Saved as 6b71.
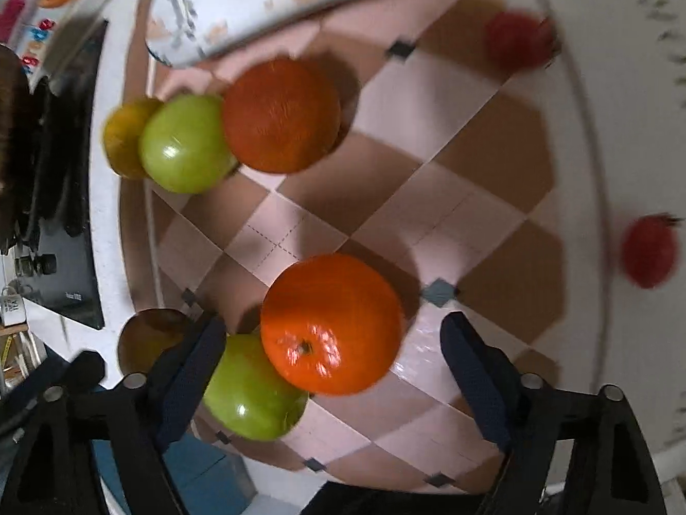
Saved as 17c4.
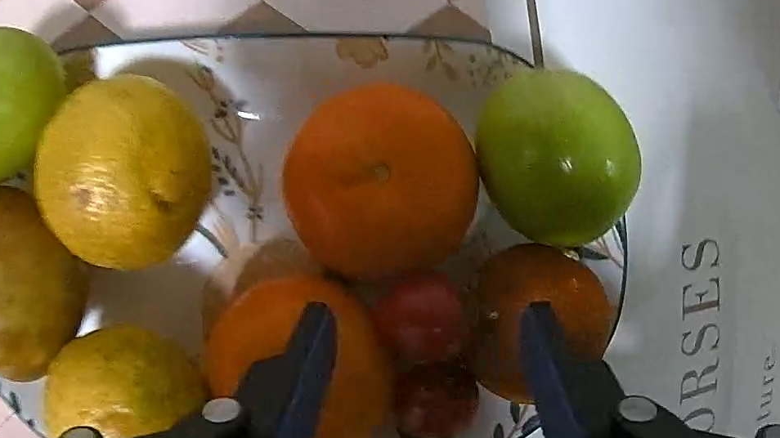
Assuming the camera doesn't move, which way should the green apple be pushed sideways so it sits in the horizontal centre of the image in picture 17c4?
Left

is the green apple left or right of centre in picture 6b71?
Left

